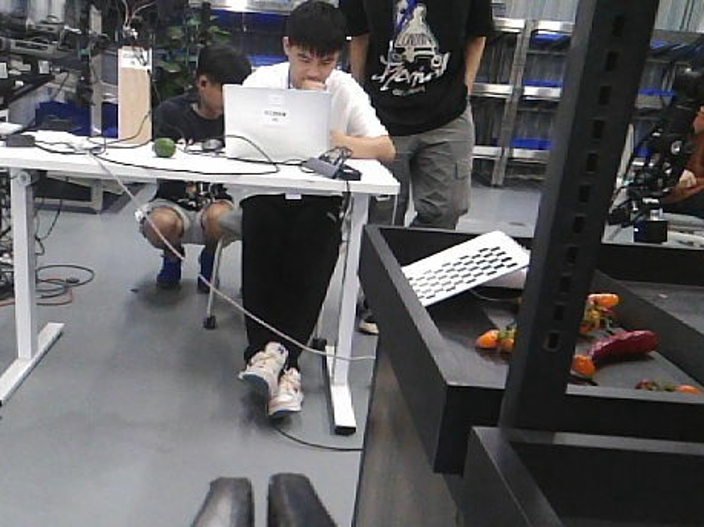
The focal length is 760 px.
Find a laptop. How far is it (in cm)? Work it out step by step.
Position in the image: (278, 124)
Endpoints: (225, 121), (329, 129)
Size in pixels = sqrt((329 - 225)^2 + (129 - 121)^2) = 104 px
True size ≈ 30.5 cm
Distance = focal length * true size / size in pixels = 760 * 30.5 / 104 = 222.9 cm
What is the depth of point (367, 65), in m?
2.681
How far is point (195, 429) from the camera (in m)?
2.249
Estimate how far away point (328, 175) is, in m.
2.123
